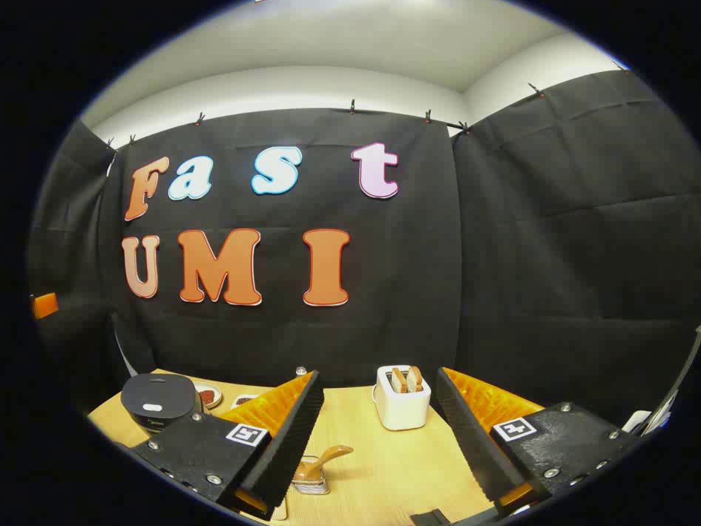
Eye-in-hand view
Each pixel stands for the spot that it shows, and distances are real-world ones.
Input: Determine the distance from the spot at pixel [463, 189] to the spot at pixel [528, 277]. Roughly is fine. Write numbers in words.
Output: fifty-six centimetres
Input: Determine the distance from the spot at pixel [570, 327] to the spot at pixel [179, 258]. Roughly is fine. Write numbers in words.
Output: one hundred forty-four centimetres
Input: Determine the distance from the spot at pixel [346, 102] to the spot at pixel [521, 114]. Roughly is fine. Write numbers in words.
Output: eighty-two centimetres
